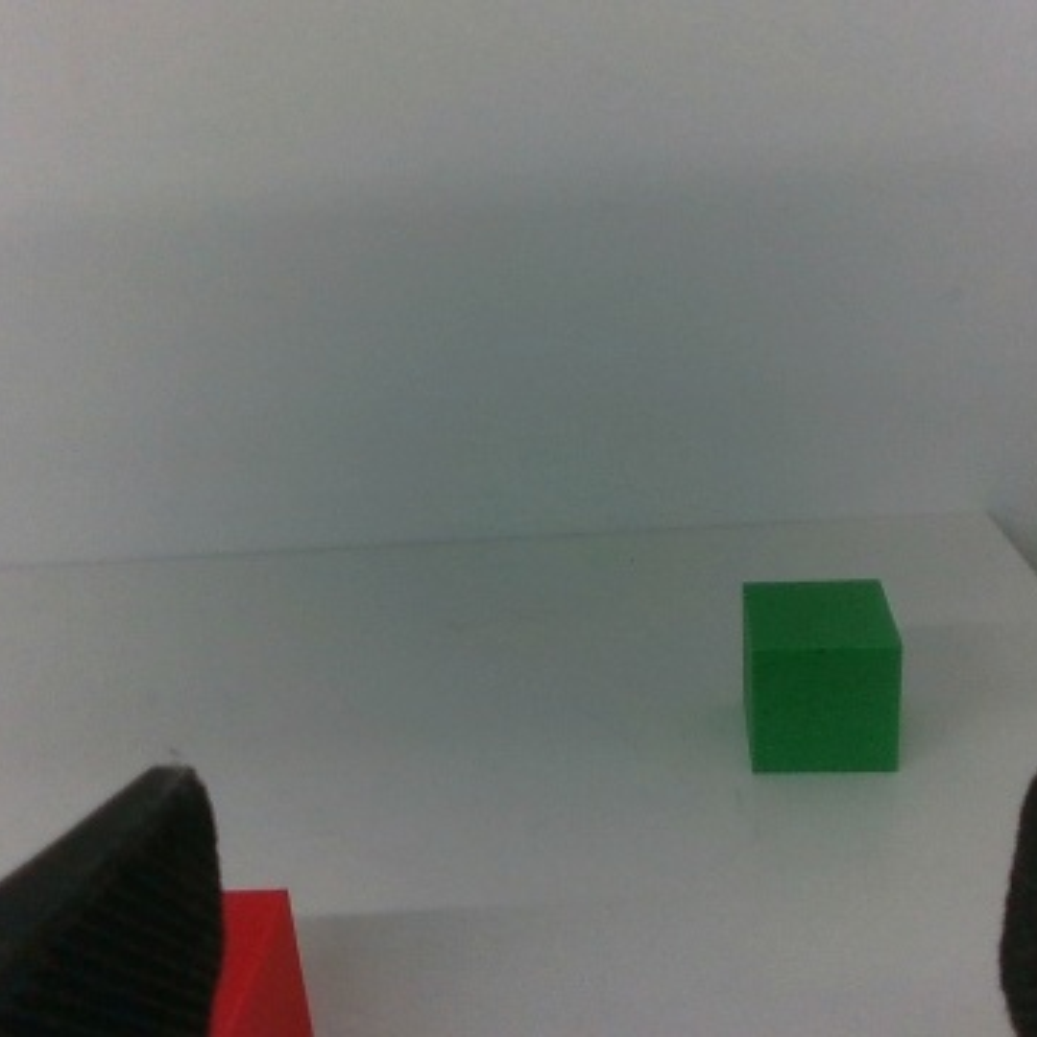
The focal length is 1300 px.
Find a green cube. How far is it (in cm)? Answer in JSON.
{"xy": [822, 646], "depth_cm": 43.8}
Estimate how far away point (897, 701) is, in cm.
44.2
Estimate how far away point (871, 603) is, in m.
0.459
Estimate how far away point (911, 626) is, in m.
0.552
